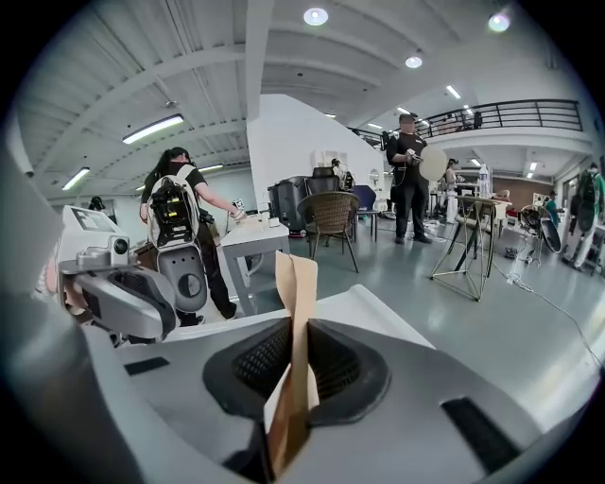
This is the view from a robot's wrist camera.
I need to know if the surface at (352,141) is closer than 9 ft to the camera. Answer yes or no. no
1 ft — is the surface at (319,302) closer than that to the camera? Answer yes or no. yes
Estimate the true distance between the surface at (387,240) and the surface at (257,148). It comes to 8.7 ft.
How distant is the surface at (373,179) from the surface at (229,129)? That's roughly 13.4 ft.
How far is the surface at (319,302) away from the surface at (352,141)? My estimate is 15.3 ft.
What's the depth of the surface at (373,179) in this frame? It's roughly 12.9 ft from the lens.
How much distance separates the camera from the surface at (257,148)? About 7.3 ft from the camera.
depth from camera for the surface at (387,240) Around 6.0 ft.
